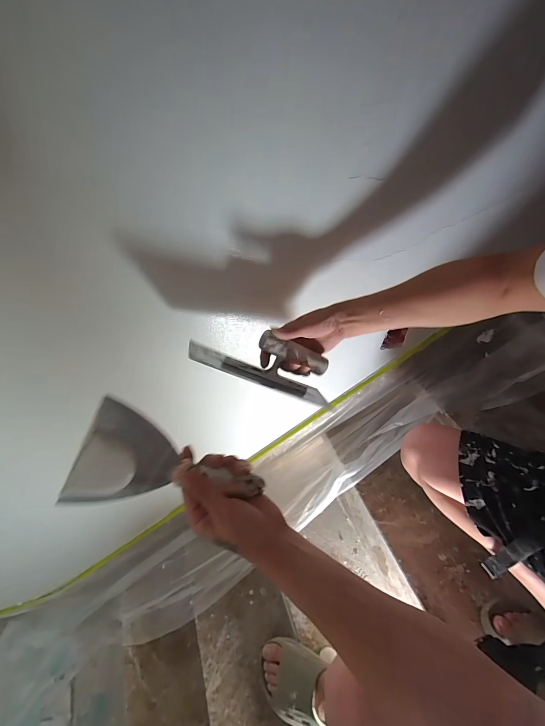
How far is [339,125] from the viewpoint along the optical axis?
38.0cm

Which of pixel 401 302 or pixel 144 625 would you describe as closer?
pixel 401 302

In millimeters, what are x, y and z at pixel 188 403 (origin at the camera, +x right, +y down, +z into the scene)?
(-274, 134, 973)

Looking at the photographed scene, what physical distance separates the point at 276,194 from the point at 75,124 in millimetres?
235

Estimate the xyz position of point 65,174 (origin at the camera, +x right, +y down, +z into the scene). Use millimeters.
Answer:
(-233, -210, 336)

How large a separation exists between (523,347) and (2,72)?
101.2 cm

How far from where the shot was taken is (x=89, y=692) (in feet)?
3.069

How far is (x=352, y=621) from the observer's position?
0.859 ft

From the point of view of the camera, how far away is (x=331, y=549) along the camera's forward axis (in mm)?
819

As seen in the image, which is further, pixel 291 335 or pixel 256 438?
pixel 256 438

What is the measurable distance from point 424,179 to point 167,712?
1417 mm

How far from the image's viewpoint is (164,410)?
3.087 ft

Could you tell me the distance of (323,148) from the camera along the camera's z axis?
15.53 inches

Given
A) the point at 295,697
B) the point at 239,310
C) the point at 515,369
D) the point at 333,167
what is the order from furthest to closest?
the point at 515,369
the point at 295,697
the point at 239,310
the point at 333,167

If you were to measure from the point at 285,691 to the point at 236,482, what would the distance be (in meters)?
0.595

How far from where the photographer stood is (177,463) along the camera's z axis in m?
0.316

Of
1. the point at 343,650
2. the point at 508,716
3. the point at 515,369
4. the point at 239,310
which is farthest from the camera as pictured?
the point at 515,369

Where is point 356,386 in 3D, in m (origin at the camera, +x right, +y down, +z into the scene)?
(0.226, 0.065, 0.817)

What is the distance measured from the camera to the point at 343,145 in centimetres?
40.4

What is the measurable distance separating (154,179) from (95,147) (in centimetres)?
6.2

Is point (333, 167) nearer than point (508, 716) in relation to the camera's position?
No

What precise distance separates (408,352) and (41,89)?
795 mm

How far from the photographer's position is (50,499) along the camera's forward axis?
864 mm
